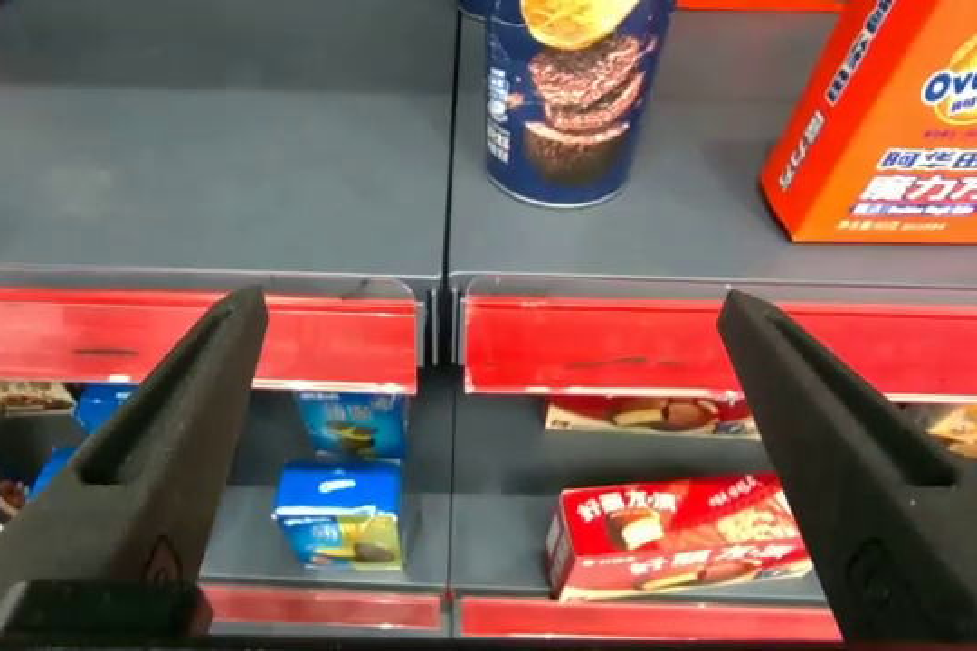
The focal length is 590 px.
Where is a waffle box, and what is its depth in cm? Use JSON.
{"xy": [645, 539], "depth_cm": 44.3}
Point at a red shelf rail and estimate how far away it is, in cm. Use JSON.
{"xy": [85, 335], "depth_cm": 23.6}
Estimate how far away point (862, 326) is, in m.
0.216
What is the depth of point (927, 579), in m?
0.068
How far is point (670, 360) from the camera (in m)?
0.226
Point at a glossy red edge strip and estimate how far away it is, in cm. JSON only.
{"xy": [496, 615], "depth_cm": 51.4}
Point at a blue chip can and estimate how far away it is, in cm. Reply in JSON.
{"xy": [572, 47], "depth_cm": 20.1}
